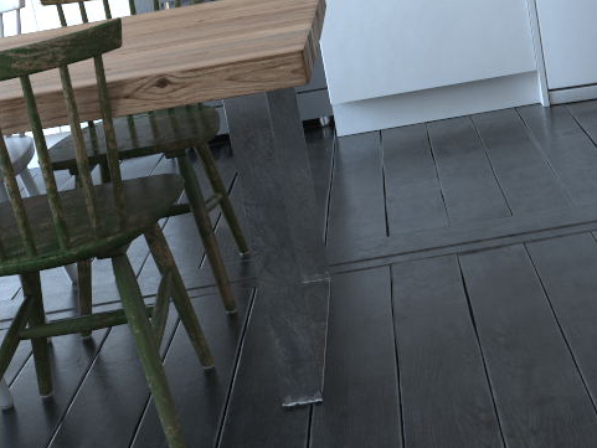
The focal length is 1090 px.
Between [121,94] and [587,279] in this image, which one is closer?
[121,94]

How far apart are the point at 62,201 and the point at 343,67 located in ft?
6.31

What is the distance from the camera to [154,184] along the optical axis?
2277mm

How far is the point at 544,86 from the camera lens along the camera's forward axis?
157 inches

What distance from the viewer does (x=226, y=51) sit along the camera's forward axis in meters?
2.00

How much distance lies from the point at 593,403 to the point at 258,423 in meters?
0.64

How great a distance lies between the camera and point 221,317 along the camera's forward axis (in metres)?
2.73

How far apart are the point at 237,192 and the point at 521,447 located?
1950 millimetres

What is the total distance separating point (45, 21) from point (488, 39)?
1757 millimetres

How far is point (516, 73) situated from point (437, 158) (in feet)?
2.15

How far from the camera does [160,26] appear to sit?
256 centimetres

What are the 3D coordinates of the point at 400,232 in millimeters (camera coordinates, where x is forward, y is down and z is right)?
(3040, 23, 281)

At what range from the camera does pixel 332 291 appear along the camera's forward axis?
108 inches

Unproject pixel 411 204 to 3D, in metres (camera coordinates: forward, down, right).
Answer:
(3.25, -0.06, 0.33)

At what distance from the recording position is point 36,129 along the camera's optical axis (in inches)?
73.3

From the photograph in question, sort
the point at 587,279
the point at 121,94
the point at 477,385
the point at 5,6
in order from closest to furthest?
the point at 121,94 → the point at 477,385 → the point at 587,279 → the point at 5,6

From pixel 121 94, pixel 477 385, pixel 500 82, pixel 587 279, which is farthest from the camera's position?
pixel 500 82

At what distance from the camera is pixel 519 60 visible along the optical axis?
3.97 meters

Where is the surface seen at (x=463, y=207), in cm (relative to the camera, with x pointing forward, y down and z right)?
(313, -4, 47)

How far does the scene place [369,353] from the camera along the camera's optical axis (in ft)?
7.82

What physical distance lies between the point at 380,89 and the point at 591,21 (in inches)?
32.3

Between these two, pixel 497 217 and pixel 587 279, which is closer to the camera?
pixel 587 279

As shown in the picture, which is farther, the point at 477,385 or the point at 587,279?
the point at 587,279
